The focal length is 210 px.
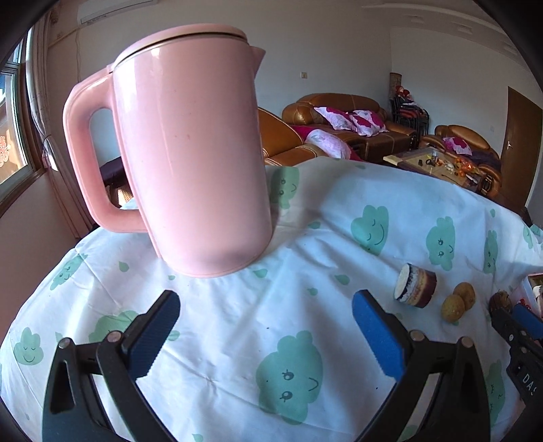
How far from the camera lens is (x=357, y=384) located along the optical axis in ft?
0.34

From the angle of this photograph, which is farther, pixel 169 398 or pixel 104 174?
pixel 104 174

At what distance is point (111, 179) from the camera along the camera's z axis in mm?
1179

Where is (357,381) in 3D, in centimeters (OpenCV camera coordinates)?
(6.2, 10.0, 10.4)

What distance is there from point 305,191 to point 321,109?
7.476 ft

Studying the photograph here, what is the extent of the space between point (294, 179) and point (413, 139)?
3.51 m

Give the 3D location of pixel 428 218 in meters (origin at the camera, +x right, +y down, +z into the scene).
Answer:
(0.189, -0.016, 0.186)

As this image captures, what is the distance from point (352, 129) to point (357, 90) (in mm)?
1476

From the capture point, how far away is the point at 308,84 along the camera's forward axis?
2.17 meters

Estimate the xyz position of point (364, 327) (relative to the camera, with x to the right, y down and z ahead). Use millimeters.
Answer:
(50, 48, 89)

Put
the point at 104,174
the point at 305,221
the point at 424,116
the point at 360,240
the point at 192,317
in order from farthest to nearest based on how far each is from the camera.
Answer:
the point at 424,116 > the point at 104,174 > the point at 305,221 > the point at 360,240 > the point at 192,317

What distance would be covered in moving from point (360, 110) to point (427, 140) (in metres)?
1.23

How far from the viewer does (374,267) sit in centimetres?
17.8

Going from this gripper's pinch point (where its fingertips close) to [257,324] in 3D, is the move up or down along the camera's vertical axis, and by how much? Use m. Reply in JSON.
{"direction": "down", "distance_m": 0.037}

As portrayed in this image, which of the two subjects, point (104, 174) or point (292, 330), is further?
point (104, 174)

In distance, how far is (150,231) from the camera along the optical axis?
18.5 centimetres

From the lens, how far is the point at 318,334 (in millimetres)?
135

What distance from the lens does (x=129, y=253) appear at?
0.650ft

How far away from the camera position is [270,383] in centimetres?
11.1

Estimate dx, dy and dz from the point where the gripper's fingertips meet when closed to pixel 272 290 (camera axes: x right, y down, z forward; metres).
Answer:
(0.007, 0.015, 0.045)

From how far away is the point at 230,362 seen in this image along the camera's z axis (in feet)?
0.41

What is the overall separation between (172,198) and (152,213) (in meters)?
0.03

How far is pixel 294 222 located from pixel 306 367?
164 millimetres

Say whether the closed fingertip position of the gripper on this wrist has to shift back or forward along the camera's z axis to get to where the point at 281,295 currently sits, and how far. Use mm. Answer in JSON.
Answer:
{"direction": "forward", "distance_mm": 37}

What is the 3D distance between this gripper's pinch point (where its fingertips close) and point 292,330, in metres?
0.04

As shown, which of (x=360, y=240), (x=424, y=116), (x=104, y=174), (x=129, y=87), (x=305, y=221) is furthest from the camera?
(x=424, y=116)
